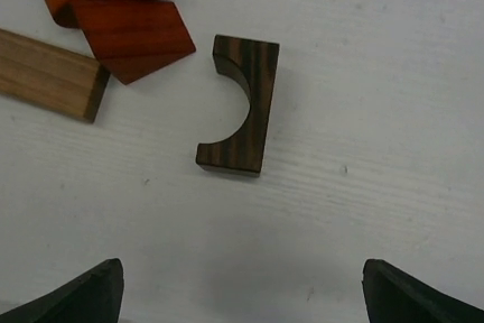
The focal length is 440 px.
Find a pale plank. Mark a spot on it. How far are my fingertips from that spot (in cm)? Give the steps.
Where the fingertips would meet: at (246, 259), depth ≈ 14.9 cm
Pale plank: at (42, 72), depth ≈ 21.0 cm
Forward = object depth - fingertip depth = 21.0 - 14.9 = 6.1 cm
Right of the fingertips ≈ -9.9 cm
Down from the fingertips ≈ -8.2 cm
Distance = √(forward² + right² + down²) = √(6.1² + (-9.9)² + (-8.2)²) = 14.2 cm
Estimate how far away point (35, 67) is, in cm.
21.0
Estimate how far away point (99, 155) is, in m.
0.223
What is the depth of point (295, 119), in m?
0.225
